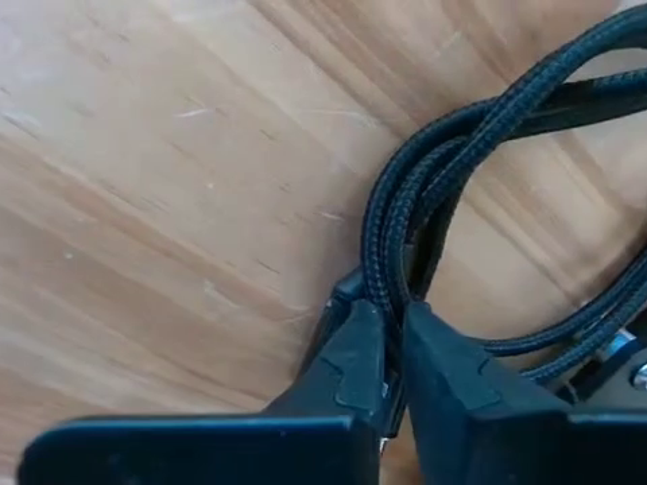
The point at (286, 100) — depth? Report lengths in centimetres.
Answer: It's 9.2 centimetres away.
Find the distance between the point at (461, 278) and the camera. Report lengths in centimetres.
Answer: 11.9 centimetres.
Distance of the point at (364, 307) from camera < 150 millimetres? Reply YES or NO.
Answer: YES
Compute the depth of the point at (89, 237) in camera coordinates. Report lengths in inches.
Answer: Somewhere near 3.9 inches.
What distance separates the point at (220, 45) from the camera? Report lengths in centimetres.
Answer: Roughly 8.6 centimetres.
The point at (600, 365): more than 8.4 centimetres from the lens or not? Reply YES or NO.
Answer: YES
